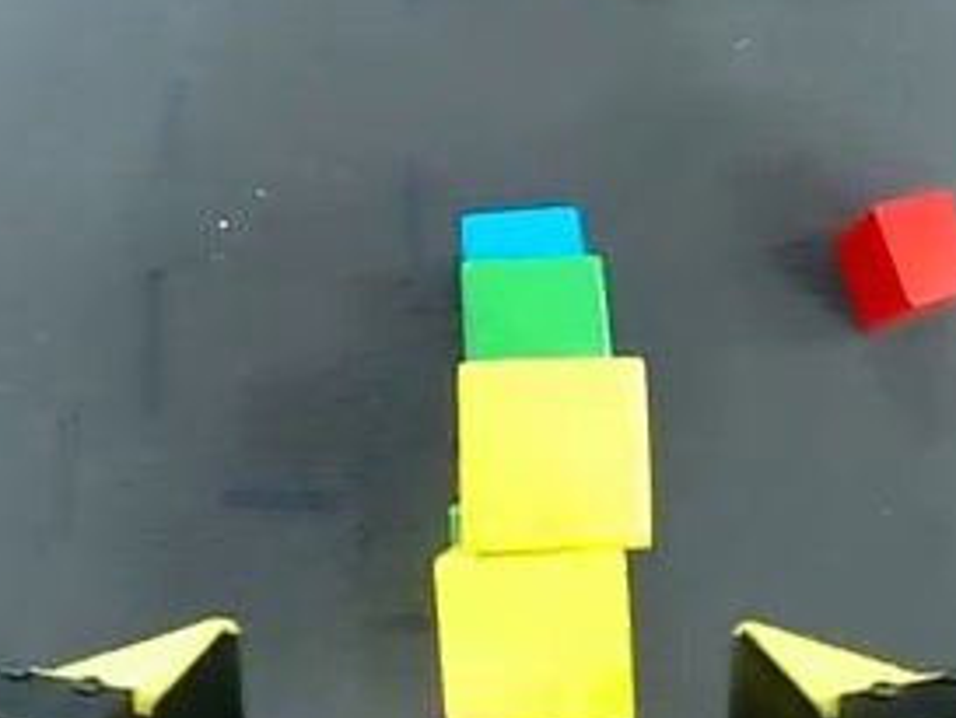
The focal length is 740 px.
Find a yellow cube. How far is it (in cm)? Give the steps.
Pixel: (555, 432)
Edge pixels: (460, 455), (646, 455)
Size in pixels = 646 − 460 = 186 px
True size ≈ 3.0 cm
Distance = focal length × true size / size in pixels = 740 × 3.0 / 186 = 11.9 cm
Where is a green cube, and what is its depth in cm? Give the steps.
Pixel: (530, 309)
Edge pixels: (462, 310), (606, 305)
Size in pixels = √((606 − 462)² + (310 − 305)²) = 144 px
True size ≈ 3.0 cm
Distance = focal length × true size / size in pixels = 740 × 3.0 / 144 = 15.4 cm
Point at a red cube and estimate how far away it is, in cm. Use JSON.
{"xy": [912, 260], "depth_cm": 17.9}
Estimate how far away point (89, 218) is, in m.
0.226
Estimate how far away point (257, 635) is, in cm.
20.0
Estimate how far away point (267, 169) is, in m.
0.225
